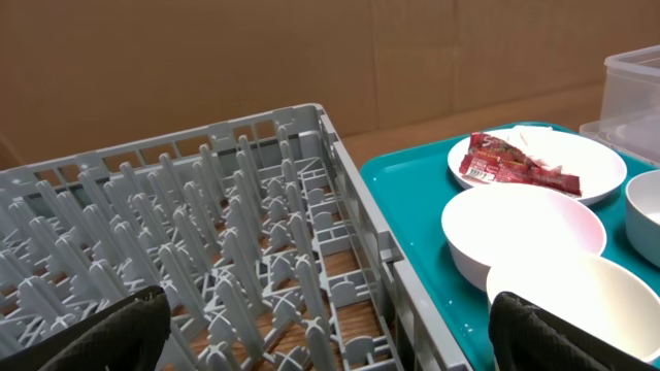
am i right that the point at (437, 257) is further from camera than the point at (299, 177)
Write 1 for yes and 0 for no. 0
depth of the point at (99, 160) 474 mm
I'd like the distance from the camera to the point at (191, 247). 325 mm
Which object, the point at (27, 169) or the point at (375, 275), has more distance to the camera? the point at (27, 169)
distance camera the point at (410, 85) 597 mm
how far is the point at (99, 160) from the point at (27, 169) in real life 94 mm
